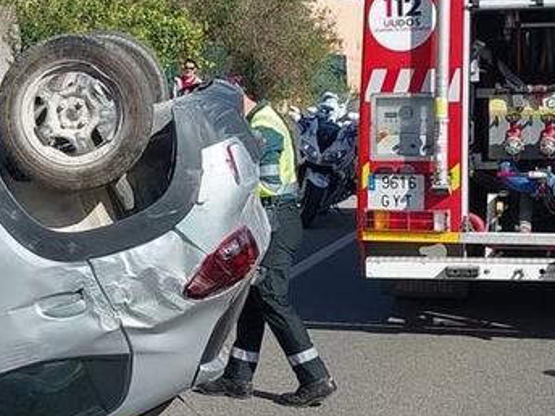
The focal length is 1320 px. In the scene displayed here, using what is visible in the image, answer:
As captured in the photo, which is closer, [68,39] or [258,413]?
[68,39]

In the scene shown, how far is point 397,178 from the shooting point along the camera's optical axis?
881cm

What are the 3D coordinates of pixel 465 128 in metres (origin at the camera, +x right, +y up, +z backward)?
(1.20, 0.52, -8.73)

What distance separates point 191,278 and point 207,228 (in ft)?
0.63

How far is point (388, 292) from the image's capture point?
10739 mm

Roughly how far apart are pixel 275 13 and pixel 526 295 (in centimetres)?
2446

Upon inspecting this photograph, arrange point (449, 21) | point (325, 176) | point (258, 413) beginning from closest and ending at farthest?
point (258, 413)
point (449, 21)
point (325, 176)

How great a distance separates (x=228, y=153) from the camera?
198 inches

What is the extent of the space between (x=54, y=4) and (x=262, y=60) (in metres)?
14.7

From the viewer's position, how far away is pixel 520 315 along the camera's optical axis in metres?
9.92

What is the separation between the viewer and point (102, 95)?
196 inches

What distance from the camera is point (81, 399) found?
4834mm

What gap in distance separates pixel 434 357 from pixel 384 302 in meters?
1.95

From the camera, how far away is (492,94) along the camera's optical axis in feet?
32.0

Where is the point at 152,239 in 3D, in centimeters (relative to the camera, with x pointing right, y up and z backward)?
(-45, -11, -475)

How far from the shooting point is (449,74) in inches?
341

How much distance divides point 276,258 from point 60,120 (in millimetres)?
2439

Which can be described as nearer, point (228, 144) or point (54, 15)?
point (228, 144)

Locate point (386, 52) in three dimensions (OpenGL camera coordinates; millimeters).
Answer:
(707, 1021, -8767)

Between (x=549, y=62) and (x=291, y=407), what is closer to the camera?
(x=291, y=407)

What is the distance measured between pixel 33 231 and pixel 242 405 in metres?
2.71

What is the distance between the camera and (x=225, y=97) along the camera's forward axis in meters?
5.61

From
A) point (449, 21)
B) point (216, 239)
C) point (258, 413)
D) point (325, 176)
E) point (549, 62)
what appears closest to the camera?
point (216, 239)
